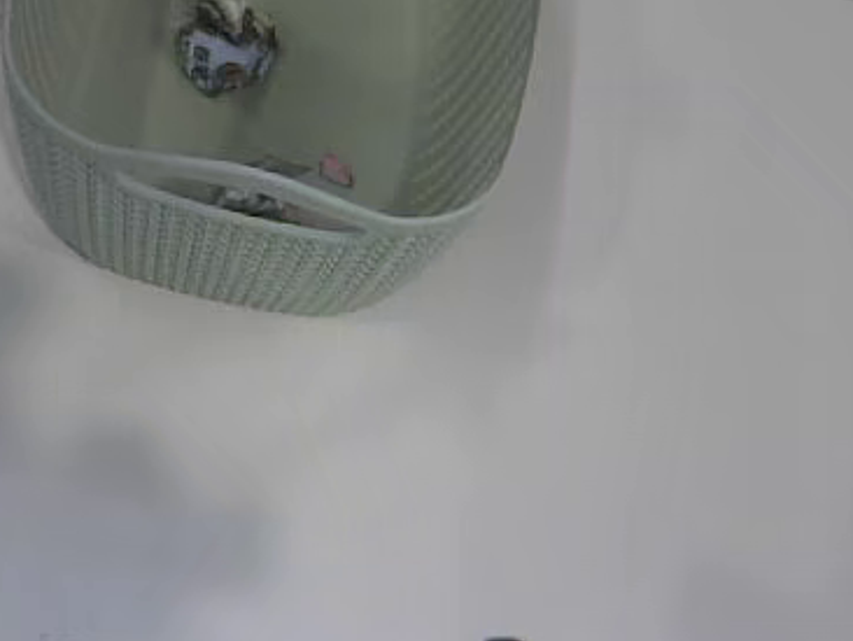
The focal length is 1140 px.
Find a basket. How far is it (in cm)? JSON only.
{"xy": [399, 78], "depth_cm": 44.4}
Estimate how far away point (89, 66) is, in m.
0.42
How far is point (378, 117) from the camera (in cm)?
43.5
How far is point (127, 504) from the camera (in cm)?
36.6
